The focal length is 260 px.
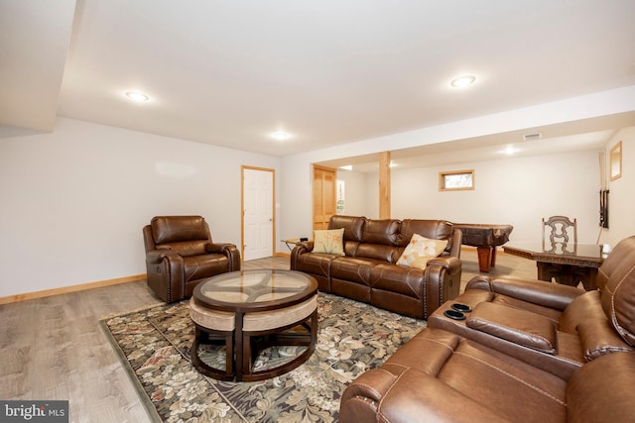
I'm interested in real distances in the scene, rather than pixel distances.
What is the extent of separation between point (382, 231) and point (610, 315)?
102 inches

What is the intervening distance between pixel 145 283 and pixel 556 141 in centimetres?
741

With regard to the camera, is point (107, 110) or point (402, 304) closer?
point (402, 304)

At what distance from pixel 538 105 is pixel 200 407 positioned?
14.7 feet

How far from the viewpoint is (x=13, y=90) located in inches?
92.7

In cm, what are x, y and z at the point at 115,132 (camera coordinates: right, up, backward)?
(-312, 123, -409)

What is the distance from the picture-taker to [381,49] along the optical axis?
2084 mm

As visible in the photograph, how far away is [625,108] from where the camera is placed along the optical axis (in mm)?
2762

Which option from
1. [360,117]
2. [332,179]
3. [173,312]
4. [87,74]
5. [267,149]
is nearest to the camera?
[87,74]

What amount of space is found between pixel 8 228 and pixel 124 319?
215 cm

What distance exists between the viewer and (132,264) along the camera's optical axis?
14.0 feet

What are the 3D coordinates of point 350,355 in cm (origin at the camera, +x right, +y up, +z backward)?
(27, -115, -212)

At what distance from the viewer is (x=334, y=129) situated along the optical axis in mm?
4199

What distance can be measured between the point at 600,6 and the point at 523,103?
5.44ft

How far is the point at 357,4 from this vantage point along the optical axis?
5.34 feet

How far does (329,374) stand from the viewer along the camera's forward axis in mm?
1883

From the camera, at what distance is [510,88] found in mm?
2764

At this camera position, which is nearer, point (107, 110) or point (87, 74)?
point (87, 74)

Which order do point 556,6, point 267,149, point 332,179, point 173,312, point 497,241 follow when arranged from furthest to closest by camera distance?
point 332,179
point 267,149
point 497,241
point 173,312
point 556,6

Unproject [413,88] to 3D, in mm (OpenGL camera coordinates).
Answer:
(1001, 1286, -2770)

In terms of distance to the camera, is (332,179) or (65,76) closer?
(65,76)

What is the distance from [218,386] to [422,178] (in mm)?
7578

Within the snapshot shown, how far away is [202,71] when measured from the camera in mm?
2400
